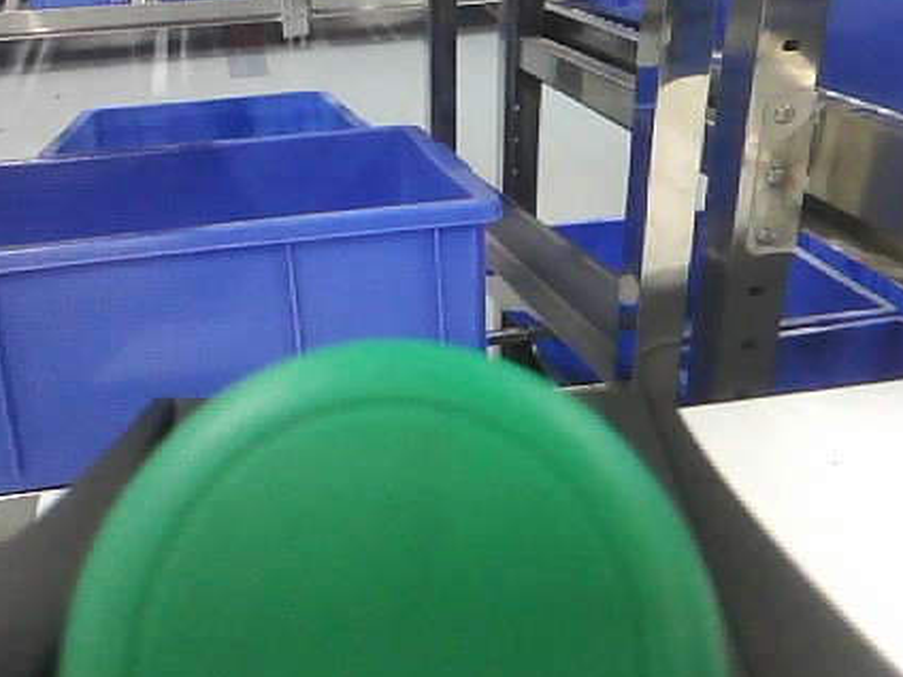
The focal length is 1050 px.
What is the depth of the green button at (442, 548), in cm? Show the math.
Real span ≈ 4.4 cm
Endpoints: (92, 548), (695, 548)
Apparent span = 695 − 92 = 603 px
Distance from the camera = focal length × real span ÷ apparent span = 1050 × 4.4 ÷ 603 = 7.7 cm
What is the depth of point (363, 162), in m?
1.02
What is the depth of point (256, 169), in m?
1.00
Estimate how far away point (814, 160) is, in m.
0.77
